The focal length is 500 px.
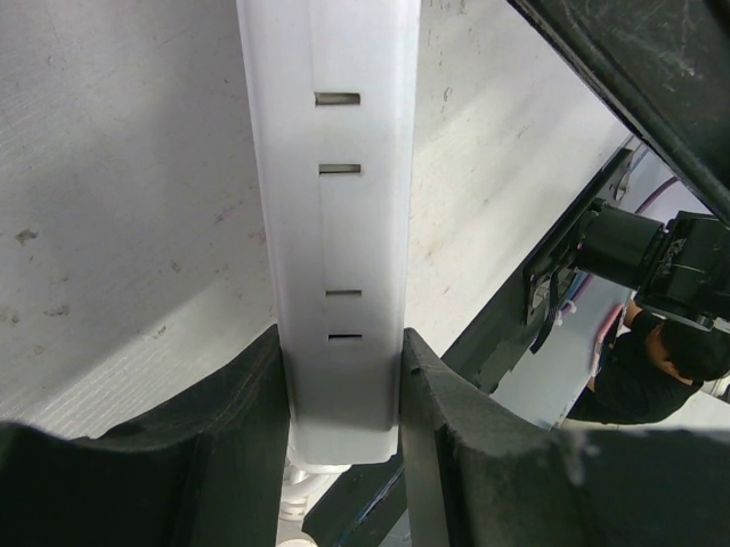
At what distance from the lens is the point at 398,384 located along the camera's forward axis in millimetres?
129

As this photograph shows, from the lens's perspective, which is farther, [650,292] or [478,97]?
[650,292]

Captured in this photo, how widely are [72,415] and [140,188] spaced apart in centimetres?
7.0

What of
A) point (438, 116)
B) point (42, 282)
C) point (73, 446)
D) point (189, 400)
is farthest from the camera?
point (438, 116)

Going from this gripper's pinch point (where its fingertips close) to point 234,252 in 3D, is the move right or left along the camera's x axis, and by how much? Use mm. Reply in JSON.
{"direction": "left", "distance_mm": 37}

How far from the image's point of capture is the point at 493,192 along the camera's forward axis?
0.958ft

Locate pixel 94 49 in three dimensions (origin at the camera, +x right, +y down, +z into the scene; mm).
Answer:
(-61, -51, 111)

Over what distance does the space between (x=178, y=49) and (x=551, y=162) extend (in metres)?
0.283

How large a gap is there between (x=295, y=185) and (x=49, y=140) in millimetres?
61

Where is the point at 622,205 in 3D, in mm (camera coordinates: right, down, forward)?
(272, -72, 521)

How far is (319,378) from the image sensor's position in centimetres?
12.4

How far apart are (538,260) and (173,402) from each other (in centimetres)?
35.0

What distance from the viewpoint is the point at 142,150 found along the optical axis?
128 millimetres

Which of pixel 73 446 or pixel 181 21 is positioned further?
pixel 181 21

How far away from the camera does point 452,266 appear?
11.45 inches

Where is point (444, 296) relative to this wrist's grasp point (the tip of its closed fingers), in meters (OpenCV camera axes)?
(0.054, -0.005, 0.148)

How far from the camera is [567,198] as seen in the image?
0.400 m

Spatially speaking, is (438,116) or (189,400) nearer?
(189,400)

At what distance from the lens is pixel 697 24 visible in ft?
0.303

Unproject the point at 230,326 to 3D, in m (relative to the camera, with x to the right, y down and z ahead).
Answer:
(-0.048, 0.019, 0.176)

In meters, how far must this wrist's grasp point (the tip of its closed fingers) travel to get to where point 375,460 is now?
0.037

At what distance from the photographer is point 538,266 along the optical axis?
391 millimetres

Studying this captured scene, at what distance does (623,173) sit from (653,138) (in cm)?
41.4

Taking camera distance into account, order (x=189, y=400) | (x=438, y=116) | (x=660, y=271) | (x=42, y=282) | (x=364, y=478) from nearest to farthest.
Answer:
(x=189, y=400) < (x=42, y=282) < (x=438, y=116) < (x=364, y=478) < (x=660, y=271)

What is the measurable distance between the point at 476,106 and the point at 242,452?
0.682ft

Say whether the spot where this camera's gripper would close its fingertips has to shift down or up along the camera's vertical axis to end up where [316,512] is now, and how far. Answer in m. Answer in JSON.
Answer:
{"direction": "down", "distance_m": 0.120}

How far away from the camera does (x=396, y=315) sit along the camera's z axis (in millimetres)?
116
